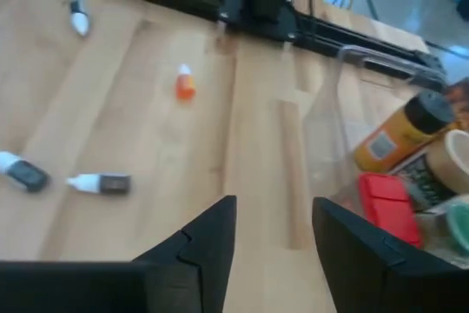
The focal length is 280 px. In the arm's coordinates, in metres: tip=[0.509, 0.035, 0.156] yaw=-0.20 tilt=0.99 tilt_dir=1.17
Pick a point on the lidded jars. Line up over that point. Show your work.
Lidded jars: at (465, 161)
Going straight down, the gripper lands at: (208, 284)
Offset right in the image ≈ 0.201 m
Offset up in the image ≈ 0.094 m
Image right, in the arm's axes = (cos(yaw), sin(yaw)) = (cos(-0.20), sin(-0.20)) = (0.980, -0.199)
Image up, in the arm's axes = (-sin(yaw), cos(yaw)) = (0.199, 0.980)
Move = offset right × image right + offset up × image up = 0.201 × (0.980, -0.199) + 0.094 × (0.199, 0.980) = (0.216, 0.052) m
Goal = tip + move = (0.509, 0.035) + (0.216, 0.052) = (0.725, 0.087) m
Length of the move = √(0.216² + 0.052²) = 0.222 m
Lined up before the move (within 0.02 m)? 0.222 ≥ 0.02, so no
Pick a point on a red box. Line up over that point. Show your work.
Red box: at (390, 209)
Going straight down, the gripper lands at: (208, 284)
Offset right in the image ≈ 0.131 m
Offset up in the image ≈ 0.051 m
Image right, in the arm's axes = (cos(yaw), sin(yaw)) = (cos(-0.20), sin(-0.20)) = (0.980, -0.199)
Image up, in the arm's axes = (-sin(yaw), cos(yaw)) = (0.199, 0.980)
Move = offset right × image right + offset up × image up = 0.131 × (0.980, -0.199) + 0.051 × (0.199, 0.980) = (0.139, 0.024) m
Goal = tip + move = (0.509, 0.035) + (0.139, 0.024) = (0.648, 0.059) m
Length of the move = √(0.139² + 0.024²) = 0.141 m
Lined up before the move (within 0.02 m)? 0.141 ≥ 0.02, so no
